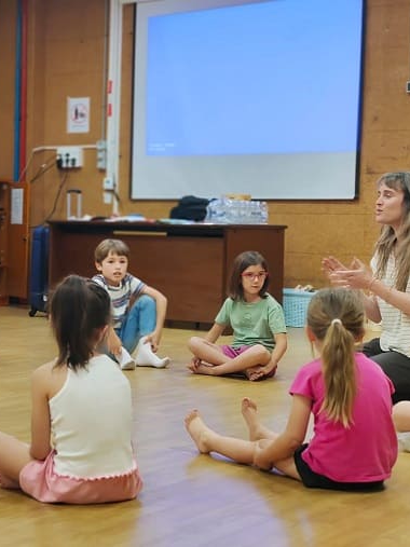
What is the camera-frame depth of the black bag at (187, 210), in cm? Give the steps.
Edges: (170, 209), (206, 214)
Physical span parallel to the image plane ≈ 30.6 cm
Apparent span = √((206 − 170)² + (214 − 209)²) = 36 px
Focal length ≈ 1000 px
Distance from the camera = focal length × physical span / apparent span = 1000 × 30.6 / 36 = 850.0 cm
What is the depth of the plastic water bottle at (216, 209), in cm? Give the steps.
Edges: (215, 198), (215, 223)
Physical span parallel to the image plane ≈ 21.1 cm
Apparent span = 223 − 198 = 25 px
Distance from the camera = focal length × physical span / apparent span = 1000 × 21.1 / 25 = 844.0 cm
